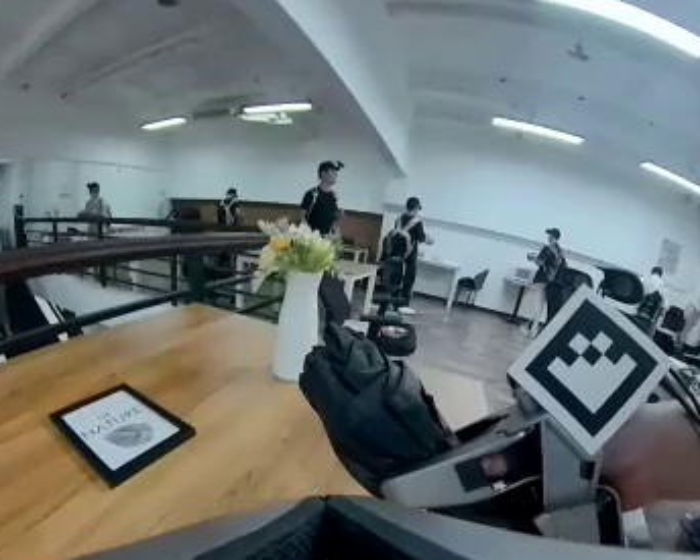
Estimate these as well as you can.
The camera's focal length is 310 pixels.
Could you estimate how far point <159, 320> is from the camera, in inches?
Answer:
33.3 in.
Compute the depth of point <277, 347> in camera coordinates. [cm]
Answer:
64.7 cm.
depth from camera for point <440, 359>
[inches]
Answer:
121.0 in.
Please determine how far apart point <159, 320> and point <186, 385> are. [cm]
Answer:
41.7 cm.
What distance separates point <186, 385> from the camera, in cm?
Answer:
53.4 cm.
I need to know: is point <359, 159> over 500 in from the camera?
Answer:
No.
